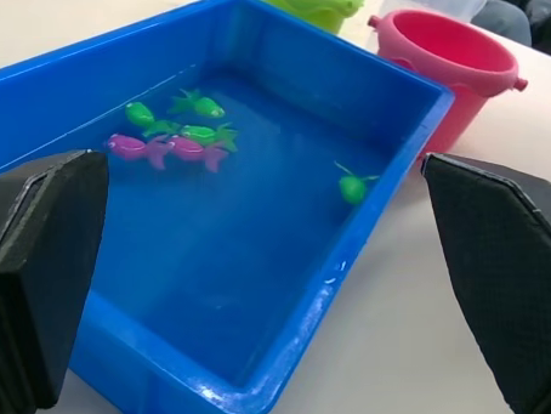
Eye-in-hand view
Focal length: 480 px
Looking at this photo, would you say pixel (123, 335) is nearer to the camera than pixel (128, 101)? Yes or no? yes
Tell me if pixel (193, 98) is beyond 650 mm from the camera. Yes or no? no
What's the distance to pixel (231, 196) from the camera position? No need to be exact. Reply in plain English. About 302 mm.
